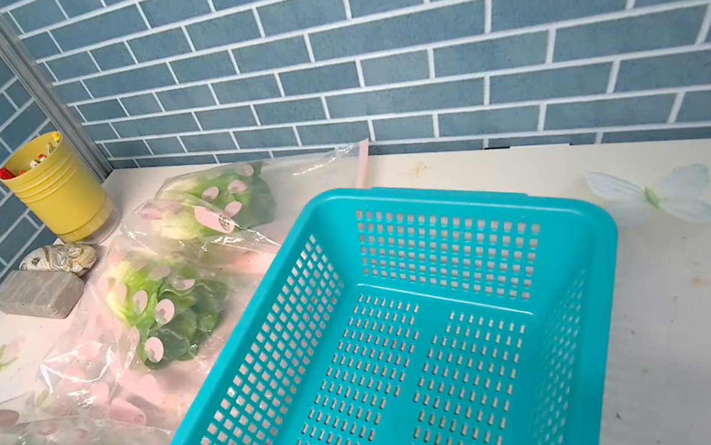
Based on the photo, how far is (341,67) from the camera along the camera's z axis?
0.614m

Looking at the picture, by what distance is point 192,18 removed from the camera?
0.622m

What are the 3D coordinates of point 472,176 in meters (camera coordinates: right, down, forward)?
(0.145, -0.049, 0.591)

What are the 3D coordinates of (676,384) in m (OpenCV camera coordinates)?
(0.249, 0.122, 0.363)

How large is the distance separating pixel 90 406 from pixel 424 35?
0.577m

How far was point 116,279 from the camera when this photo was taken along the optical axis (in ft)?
1.516

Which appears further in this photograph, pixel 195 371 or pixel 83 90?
pixel 83 90

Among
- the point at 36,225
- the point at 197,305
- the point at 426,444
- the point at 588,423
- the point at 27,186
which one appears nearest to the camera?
the point at 588,423

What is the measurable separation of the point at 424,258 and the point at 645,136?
320 mm

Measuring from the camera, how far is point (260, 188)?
57.9 cm

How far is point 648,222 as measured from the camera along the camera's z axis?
1.582ft

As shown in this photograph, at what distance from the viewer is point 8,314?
61.5 cm

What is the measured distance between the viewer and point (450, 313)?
44.3cm

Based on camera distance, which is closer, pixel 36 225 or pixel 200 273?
pixel 200 273

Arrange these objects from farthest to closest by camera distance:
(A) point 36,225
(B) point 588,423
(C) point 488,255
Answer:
(A) point 36,225 → (C) point 488,255 → (B) point 588,423

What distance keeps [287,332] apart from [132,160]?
664 mm

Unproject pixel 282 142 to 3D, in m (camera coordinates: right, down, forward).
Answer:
(-0.128, -0.123, 0.734)

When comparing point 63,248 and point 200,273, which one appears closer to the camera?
point 200,273

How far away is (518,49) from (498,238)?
0.242 m

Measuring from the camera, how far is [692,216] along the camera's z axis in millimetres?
477

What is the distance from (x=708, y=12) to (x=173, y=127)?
71.8cm

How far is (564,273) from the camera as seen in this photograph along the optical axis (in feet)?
1.263

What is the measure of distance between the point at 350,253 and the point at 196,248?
0.622ft
